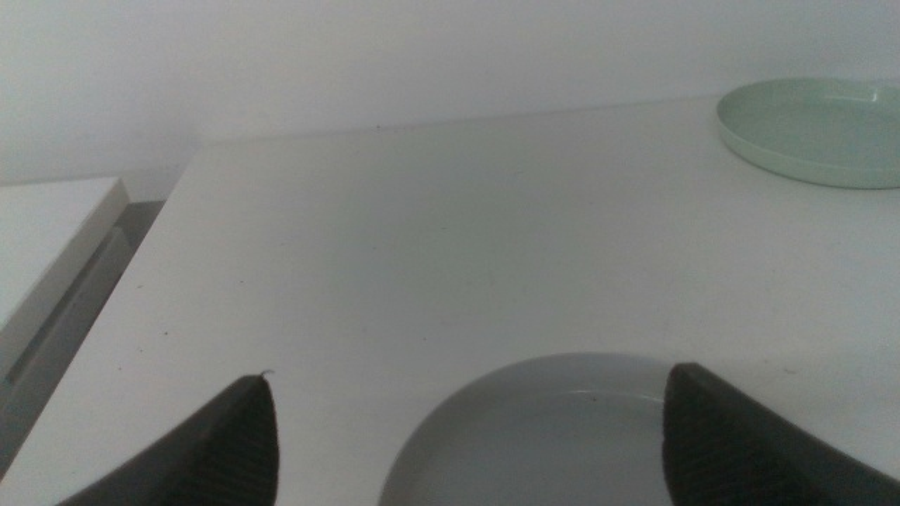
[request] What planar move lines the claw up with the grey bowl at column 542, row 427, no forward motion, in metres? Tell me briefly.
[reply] 0.039m to the right and 0.116m down.
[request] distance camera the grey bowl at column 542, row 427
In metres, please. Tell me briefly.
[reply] Somewhere near 0.299m.
